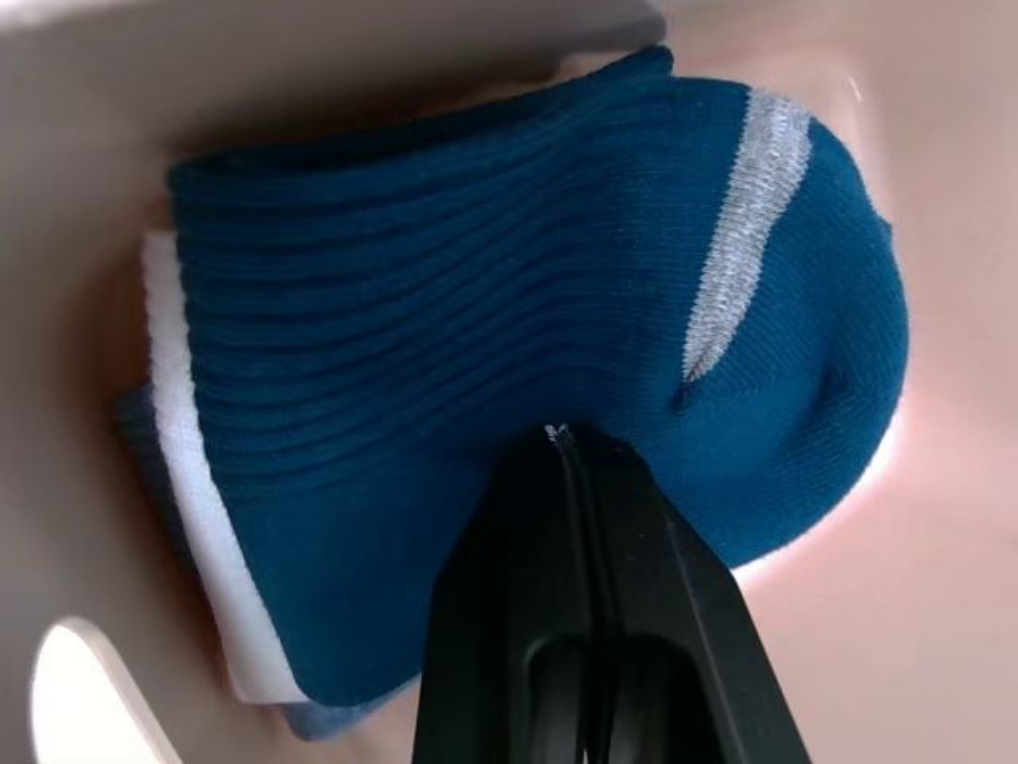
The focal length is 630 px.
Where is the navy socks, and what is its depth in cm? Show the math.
Pixel: (524, 335)
Endpoints: (170, 482), (871, 209)
Apparent size = √((871 - 170)² + (482 - 209)²) = 752 px
Real size ≈ 11.0 cm
Depth = focal length × real size / apparent size = 630 × 11.0 / 752 = 9.2 cm
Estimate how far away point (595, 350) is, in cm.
9.0
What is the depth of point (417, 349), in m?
0.083
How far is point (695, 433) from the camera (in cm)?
9.7
